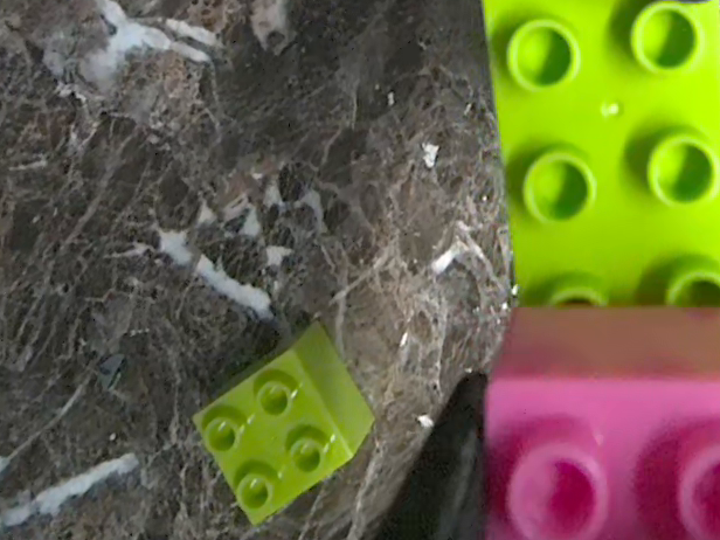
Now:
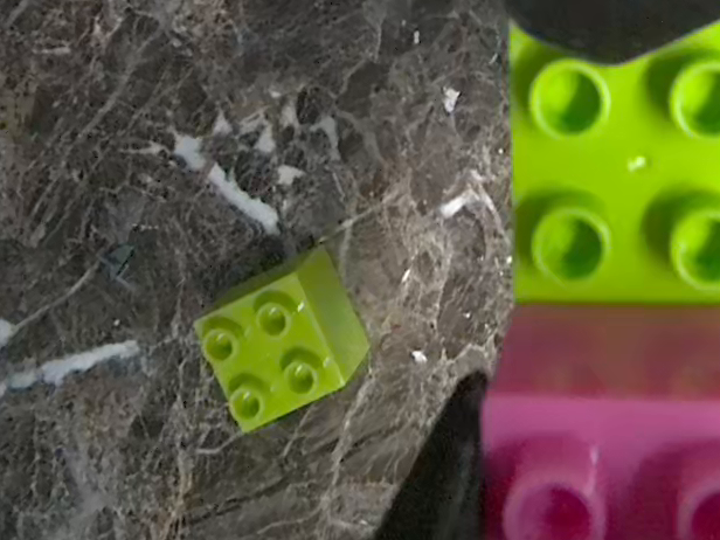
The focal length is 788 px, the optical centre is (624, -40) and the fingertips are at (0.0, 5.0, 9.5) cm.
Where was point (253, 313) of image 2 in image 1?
[254, 395]
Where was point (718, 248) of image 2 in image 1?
[693, 173]
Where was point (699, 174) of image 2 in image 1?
[667, 106]
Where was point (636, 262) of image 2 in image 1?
[619, 195]
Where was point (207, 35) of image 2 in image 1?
[184, 127]
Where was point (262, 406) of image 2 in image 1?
[270, 493]
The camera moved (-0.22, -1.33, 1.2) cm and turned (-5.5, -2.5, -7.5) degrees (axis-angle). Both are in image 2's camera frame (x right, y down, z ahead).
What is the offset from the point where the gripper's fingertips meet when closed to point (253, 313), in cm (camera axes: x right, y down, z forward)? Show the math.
Match in image 1: (254, 395)
Lens distortion: small
Without the rotation = (254, 395) rotated by (5.5, 2.5, 7.5) degrees = (265, 248)
Parallax in y = 248 - 313 = -65 px
Pixels from centre = 248 - (-40) = 288 px
Depth = (focal length × move down - pixels from centre × move ahead) / parallax = (788 × (-1.33) - 288 × 1.2) / (-65) = (-1048.04 - 345.6) / (-65) = -1393.64 / (-65) = 21.4 cm
Right of the camera ≈ -10.1 cm
Down from the camera ≈ 9.0 cm
Offset = (right, down, depth) - fingertips = (-10.1, 9.0, 21.4) - (0.0, 5.0, 9.5) = (-10.1, 4.0, 11.9) cm
Between the fingers? no
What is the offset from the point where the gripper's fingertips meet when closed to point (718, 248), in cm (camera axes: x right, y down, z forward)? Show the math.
Match in image 1: (693, 173)
Lens distortion: small
Without the rotation = (693, 173) rotated by (5.5, 2.5, 7.5) degrees = (703, 104)
Parallax in y = 104 - 248 = -144 px
Pixels from centre = 104 - (-40) = 144 px
Depth = (focal length × move down - pixels from centre × move ahead) / parallax = (788 × (-1.33) - 144 × 1.2) / (-144) = (-1048.04 - 172.8) / (-144) = -1220.84 / (-144) = 8.5 cm
Right of the camera ≈ 1.0 cm
Down from the camera ≈ 2.9 cm
Offset = (right, down, depth) - fingertips = (1.0, 2.9, 8.5) - (0.0, 5.0, 9.5) = (1.0, -2.1, -1.0) cm
Between the fingers? no
